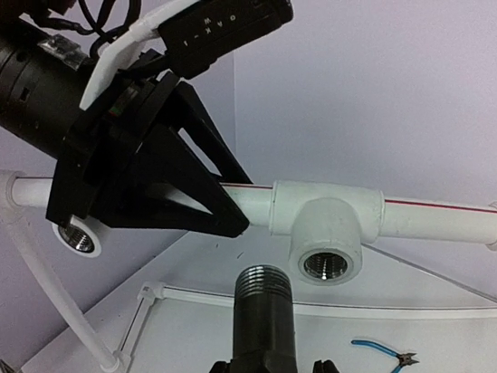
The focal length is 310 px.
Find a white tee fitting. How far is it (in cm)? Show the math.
Position in the image: (327, 219)
Edges: (318, 285), (329, 185)
Size in the image = √((329 − 318)² + (285 − 185)²) = 101 px
Actual size ≈ 5.7 cm
Depth = focal length × actual size / size in the image = 310 × 5.7 / 101 = 17.5 cm
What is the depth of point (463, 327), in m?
0.535
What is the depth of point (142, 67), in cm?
12.3
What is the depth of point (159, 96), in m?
0.138
